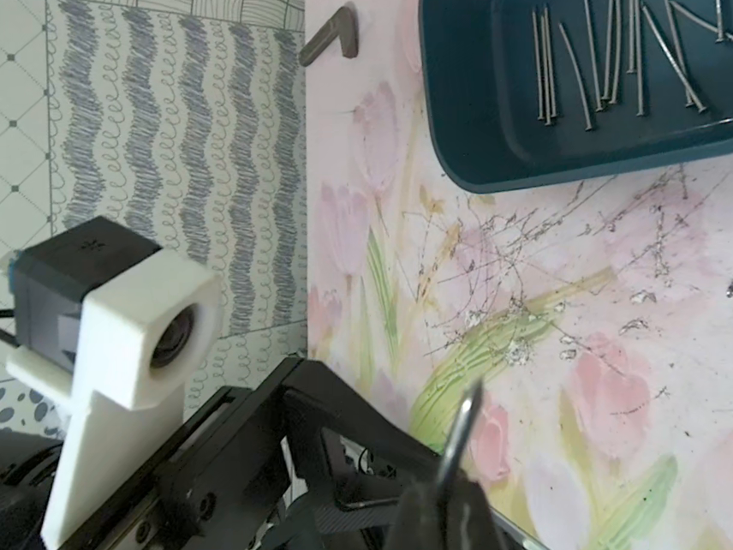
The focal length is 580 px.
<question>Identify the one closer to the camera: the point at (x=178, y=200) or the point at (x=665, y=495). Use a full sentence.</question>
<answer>Between the point at (x=665, y=495) and the point at (x=178, y=200), the nearer to the camera turns out to be the point at (x=665, y=495).</answer>
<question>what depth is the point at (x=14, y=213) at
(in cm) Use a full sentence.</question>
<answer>The distance between the lens and the point at (x=14, y=213) is 60.3 centimetres.</answer>
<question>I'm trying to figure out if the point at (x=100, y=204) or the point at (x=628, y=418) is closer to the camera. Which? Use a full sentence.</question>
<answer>Of the point at (x=100, y=204) and the point at (x=628, y=418), nearest the camera position is the point at (x=628, y=418).</answer>
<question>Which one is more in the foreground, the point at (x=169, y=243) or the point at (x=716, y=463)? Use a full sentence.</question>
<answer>The nearer to the camera, of the point at (x=169, y=243) and the point at (x=716, y=463), is the point at (x=716, y=463).</answer>
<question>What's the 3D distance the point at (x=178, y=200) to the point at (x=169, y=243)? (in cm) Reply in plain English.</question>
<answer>Straight-line distance, the point at (x=178, y=200) to the point at (x=169, y=243): 4.6 centimetres.</answer>
